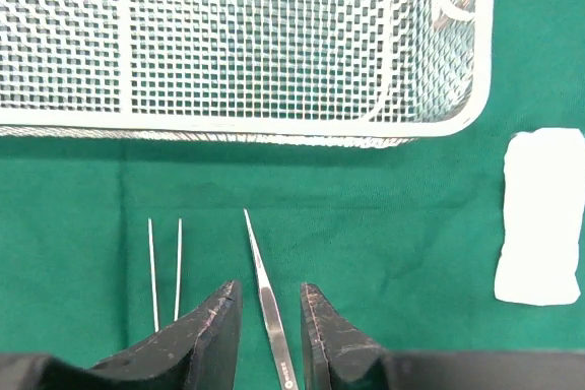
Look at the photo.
Query: If the hand keeps moving straight where it points, how far until the fingertips are level with the green cloth @ x=393, y=254? Round it.
Result: 8 centimeters
Query: How far left or right of the fingertips is the green cloth @ x=393, y=254? Round it.
Result: 8 centimeters to the right
